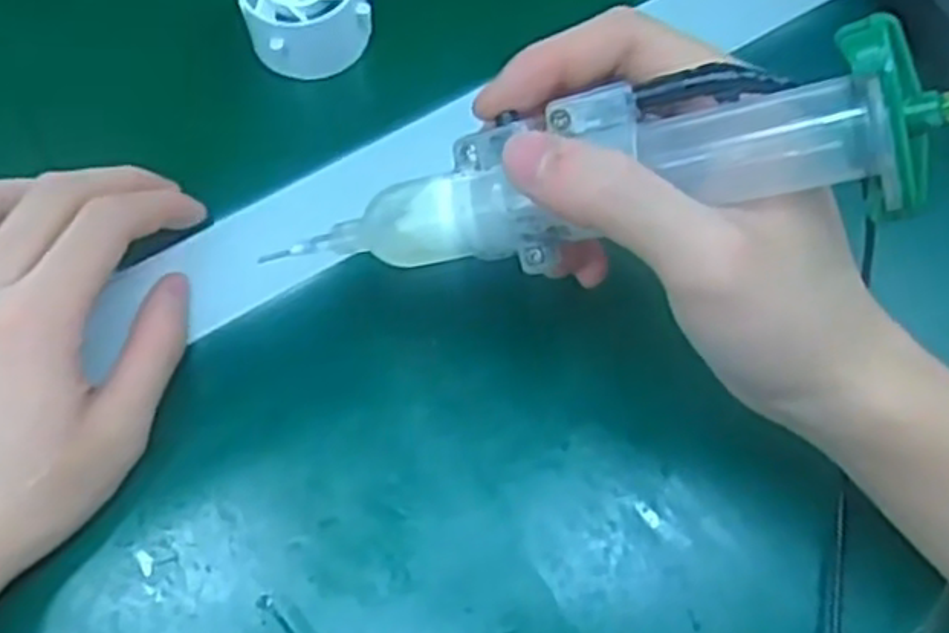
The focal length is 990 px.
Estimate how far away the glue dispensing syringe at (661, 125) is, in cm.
27.1
